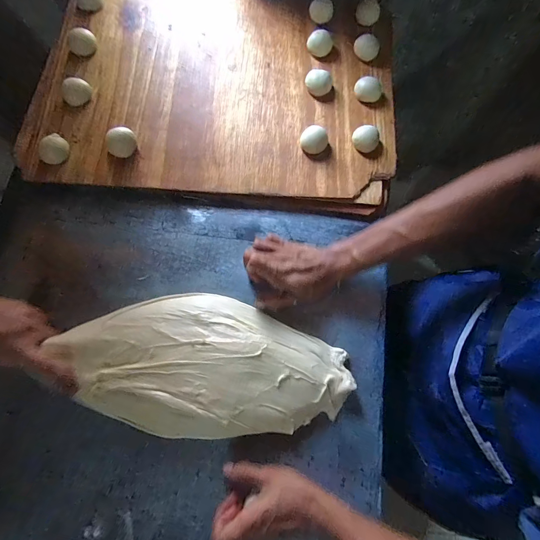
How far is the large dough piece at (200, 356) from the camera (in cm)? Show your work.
Opposite edges: (44, 350), (345, 350)
Real size ≈ 40.5 cm
Apparent size = 345 - 44 = 301 px
Focal length ≈ 320 px
Distance from the camera = focal length * real size / apparent size = 320 * 40.5 / 301 = 43.1 cm
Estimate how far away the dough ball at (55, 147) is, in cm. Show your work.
Opposite edges: (37, 149), (70, 149)
Real size ≈ 5.0 cm
Apparent size = 70 - 37 = 33 px
Distance from the camera = focal length * real size / apparent size = 320 * 5.0 / 33 = 48.5 cm
